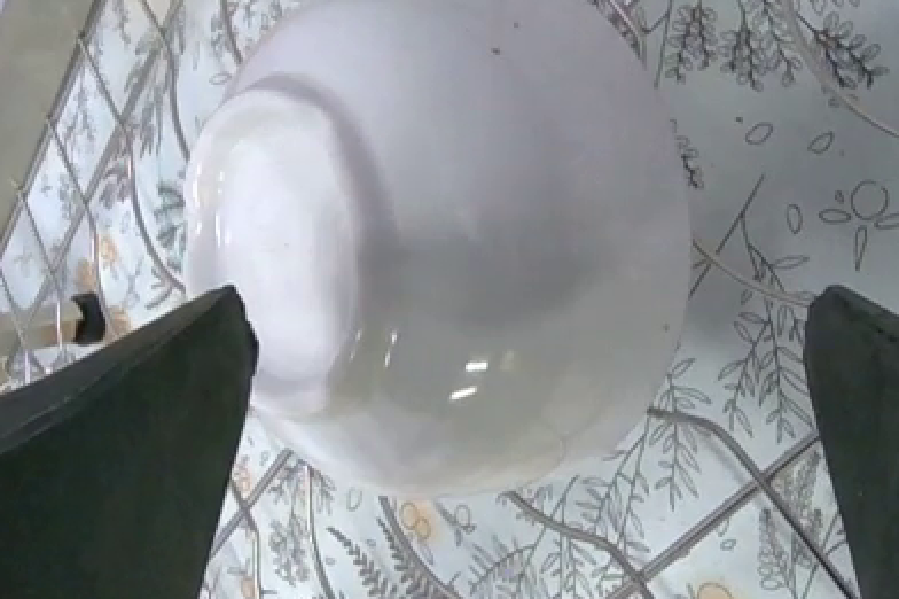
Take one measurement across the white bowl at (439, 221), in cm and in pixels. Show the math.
Actual size ~ 9.6 cm
Edge pixels: (185, 265), (686, 203)
Apparent size = sqrt((686 - 185)**2 + (265 - 203)**2) = 505 px
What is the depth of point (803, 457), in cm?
22.2
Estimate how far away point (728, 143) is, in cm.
23.0
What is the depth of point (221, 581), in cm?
38.7
